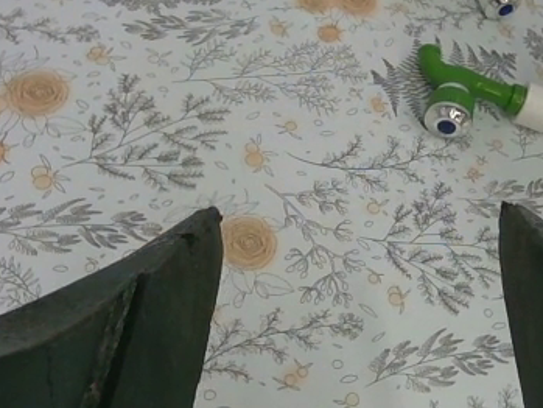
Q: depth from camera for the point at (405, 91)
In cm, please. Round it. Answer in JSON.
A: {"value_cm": 50}
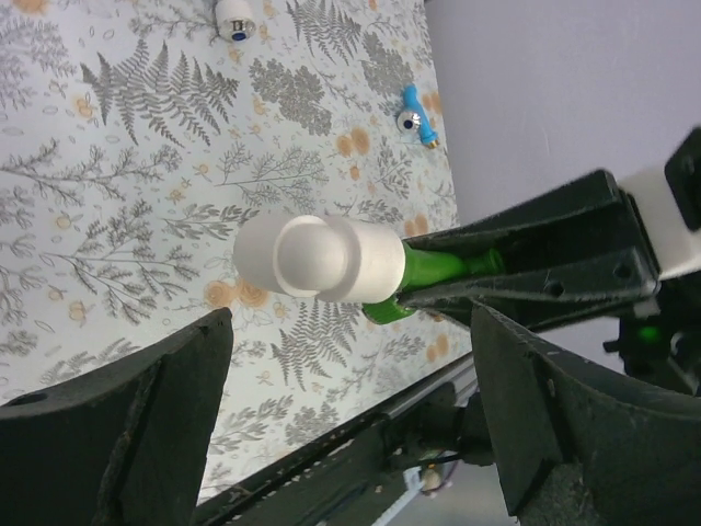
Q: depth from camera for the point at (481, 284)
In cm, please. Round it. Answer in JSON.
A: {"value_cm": 23}
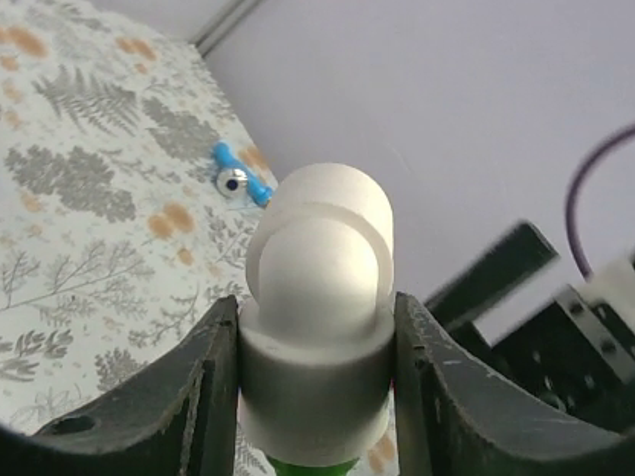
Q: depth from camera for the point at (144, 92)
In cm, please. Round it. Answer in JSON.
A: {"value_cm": 75}
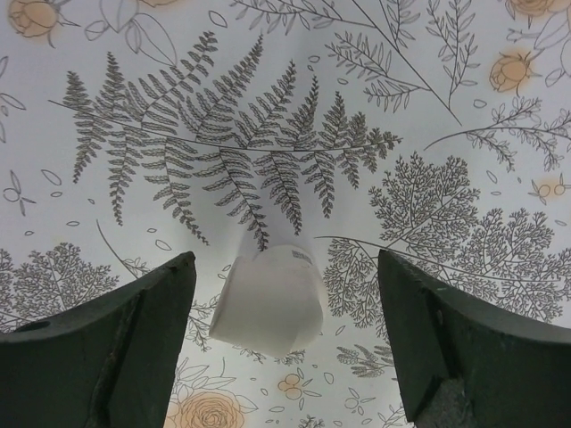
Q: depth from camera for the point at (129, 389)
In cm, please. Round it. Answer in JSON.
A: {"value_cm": 9}
